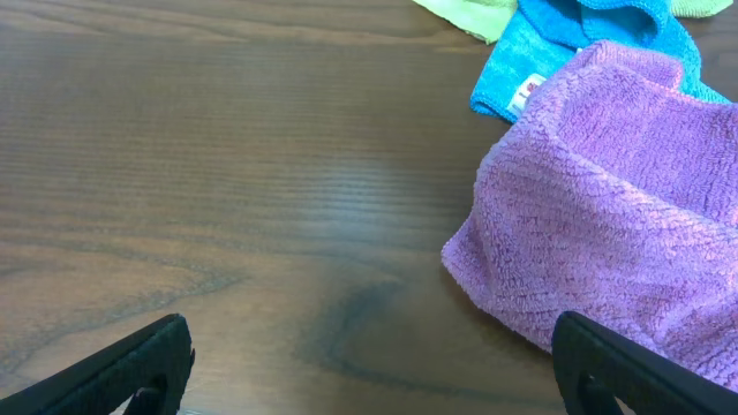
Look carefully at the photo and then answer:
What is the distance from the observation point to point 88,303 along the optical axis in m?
0.181

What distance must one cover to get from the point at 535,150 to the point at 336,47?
0.599ft

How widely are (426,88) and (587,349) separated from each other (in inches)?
8.40

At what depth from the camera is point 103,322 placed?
177 millimetres

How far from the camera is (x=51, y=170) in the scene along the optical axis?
0.706 feet

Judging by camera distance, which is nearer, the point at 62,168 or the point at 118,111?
the point at 62,168

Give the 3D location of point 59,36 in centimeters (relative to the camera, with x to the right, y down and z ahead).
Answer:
(-22.2, -12.3, 26.9)

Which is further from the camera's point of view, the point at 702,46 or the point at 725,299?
the point at 702,46

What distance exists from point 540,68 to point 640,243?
0.540 feet

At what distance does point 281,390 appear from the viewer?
0.167 meters

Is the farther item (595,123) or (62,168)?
(62,168)

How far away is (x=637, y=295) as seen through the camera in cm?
14.1

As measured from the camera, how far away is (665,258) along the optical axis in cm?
13.2

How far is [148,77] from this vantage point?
0.254m

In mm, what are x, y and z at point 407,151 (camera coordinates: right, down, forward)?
(26, -34, 234)

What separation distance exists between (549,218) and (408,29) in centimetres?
20.5

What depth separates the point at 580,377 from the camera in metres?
0.084
